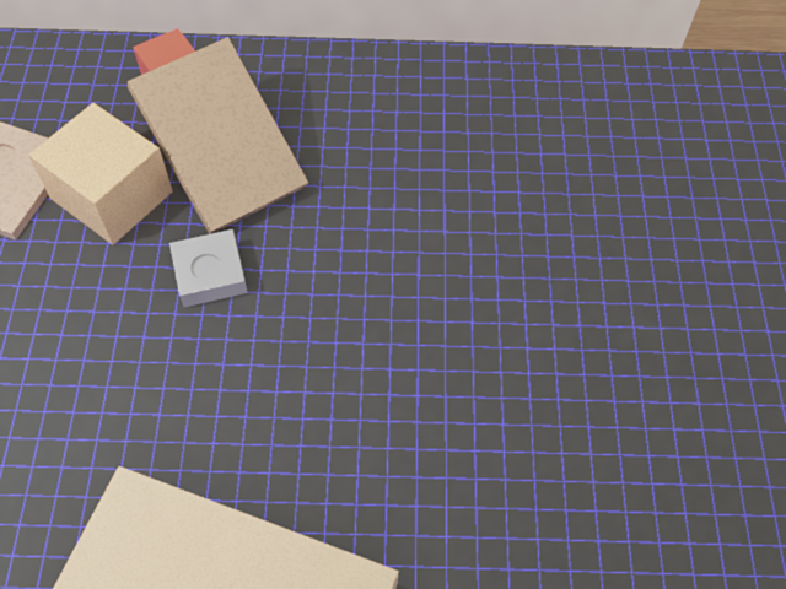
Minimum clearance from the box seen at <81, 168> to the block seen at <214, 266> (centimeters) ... 5.4
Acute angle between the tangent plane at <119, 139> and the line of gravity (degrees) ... 90
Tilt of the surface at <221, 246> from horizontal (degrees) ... 0
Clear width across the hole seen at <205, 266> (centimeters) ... 2.8
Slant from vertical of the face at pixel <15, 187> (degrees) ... 90
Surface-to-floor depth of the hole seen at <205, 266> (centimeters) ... 0.4
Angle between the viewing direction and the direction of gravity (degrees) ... 30
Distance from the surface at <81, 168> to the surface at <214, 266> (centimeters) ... 15.1
